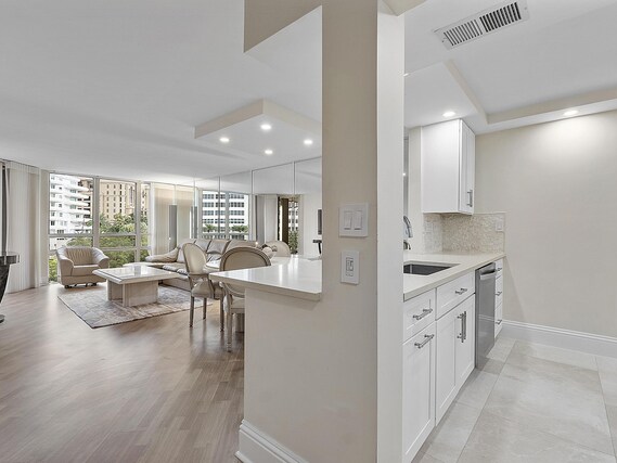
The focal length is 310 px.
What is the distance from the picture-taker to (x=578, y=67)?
2.33m

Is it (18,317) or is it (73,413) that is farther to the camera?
(18,317)

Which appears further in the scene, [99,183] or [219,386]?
[99,183]

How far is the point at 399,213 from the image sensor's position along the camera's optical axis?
48.1 inches

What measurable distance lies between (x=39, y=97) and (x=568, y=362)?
17.4 feet

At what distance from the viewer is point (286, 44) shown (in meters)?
1.54

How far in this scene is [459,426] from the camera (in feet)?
6.05

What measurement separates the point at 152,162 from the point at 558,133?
600 centimetres

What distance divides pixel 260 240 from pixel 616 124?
5201mm

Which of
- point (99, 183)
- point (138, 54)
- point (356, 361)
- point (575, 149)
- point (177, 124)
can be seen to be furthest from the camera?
point (99, 183)

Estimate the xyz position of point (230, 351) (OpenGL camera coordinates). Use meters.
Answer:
(-0.74, -1.14, -2.98)

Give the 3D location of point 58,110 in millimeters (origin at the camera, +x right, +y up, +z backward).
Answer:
(-2578, 1250, -3257)

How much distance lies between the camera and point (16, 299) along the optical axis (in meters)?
5.07

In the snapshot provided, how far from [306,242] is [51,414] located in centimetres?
389

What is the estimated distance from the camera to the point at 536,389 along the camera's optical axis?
2252 millimetres

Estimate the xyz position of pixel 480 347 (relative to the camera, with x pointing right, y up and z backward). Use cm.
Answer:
(133, -89, -241)

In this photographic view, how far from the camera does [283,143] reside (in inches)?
164

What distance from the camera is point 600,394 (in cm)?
218

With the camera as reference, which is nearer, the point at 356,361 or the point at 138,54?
the point at 356,361

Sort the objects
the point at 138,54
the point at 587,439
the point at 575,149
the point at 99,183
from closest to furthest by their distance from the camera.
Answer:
the point at 587,439 < the point at 138,54 < the point at 575,149 < the point at 99,183

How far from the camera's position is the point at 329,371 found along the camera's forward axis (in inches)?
49.1

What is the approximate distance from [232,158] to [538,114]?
4.22 metres

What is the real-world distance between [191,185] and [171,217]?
99 cm
